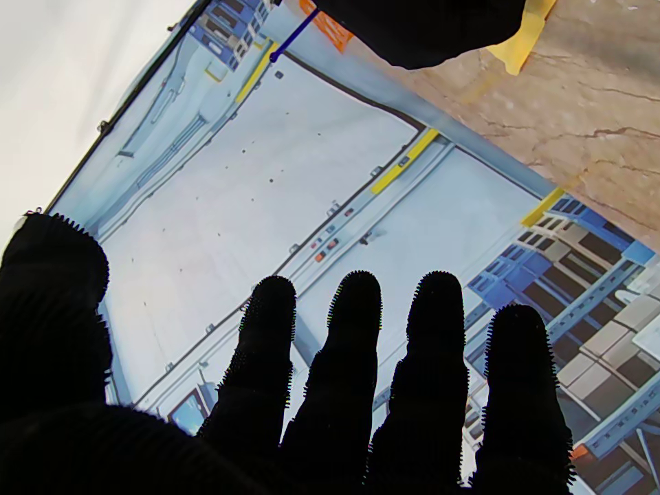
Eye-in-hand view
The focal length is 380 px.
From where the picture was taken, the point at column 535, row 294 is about 45.8 centimeters away.
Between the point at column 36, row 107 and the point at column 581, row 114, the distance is 128.2 centimeters.
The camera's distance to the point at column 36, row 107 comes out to 103.3 centimeters.
